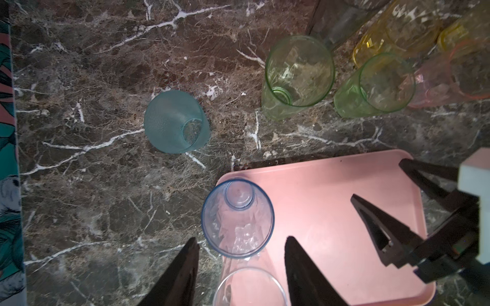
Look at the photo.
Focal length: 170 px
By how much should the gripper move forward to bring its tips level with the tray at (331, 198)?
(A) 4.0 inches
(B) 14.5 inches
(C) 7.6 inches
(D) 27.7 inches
C
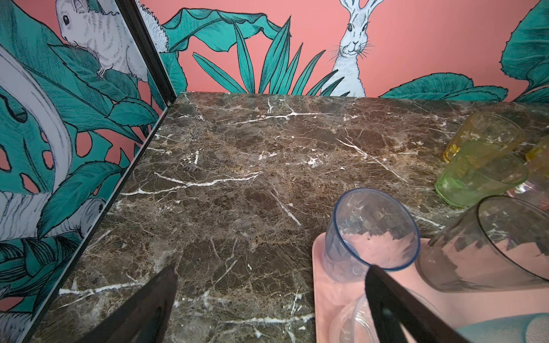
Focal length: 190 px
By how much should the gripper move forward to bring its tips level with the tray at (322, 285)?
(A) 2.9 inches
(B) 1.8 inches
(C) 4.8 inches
C
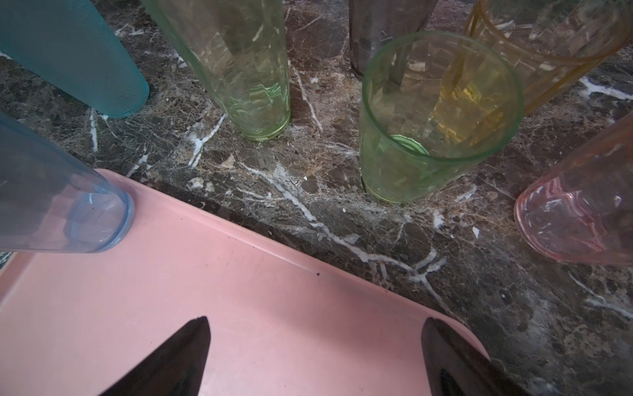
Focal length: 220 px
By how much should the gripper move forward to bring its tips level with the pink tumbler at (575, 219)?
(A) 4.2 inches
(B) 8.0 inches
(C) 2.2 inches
C
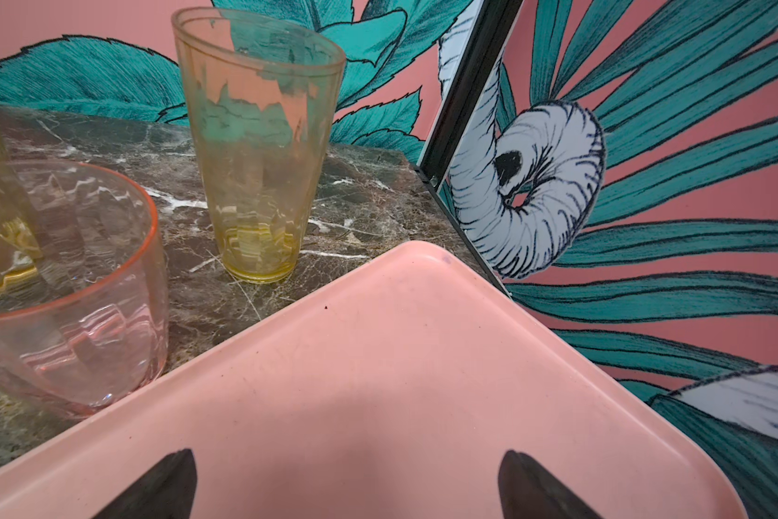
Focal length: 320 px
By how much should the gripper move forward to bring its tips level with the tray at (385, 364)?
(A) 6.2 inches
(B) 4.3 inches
B
